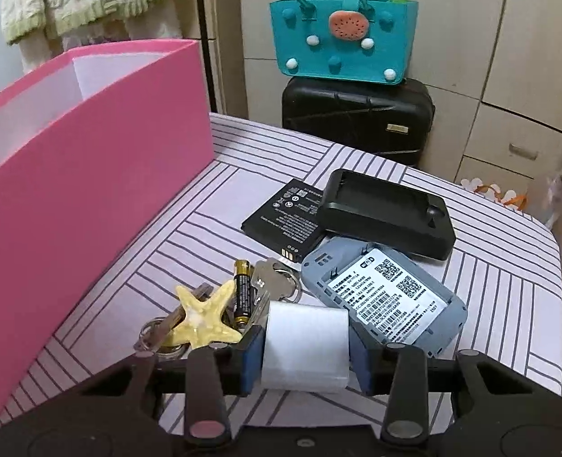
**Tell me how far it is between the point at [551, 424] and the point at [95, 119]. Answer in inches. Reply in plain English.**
Straight-line distance, the point at [551, 424] to the point at [95, 119]: 9.2 inches.

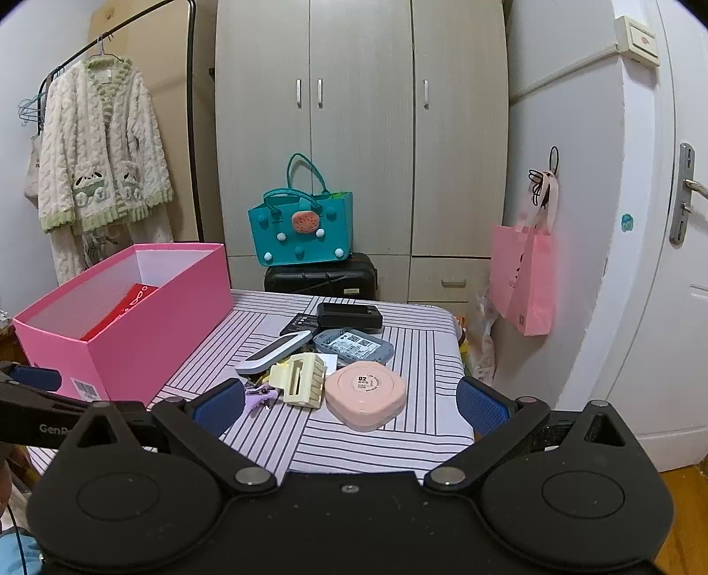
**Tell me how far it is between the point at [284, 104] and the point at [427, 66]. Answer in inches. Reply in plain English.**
Straight-line distance, the point at [284, 104] to the point at [427, 66]: 20.9 inches.

